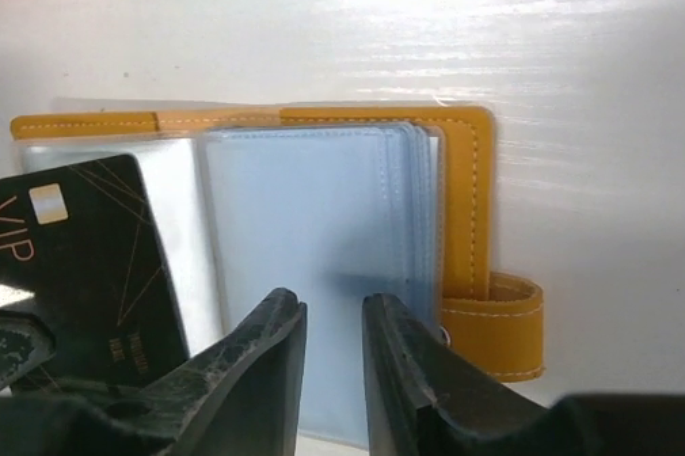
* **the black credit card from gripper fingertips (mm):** 89
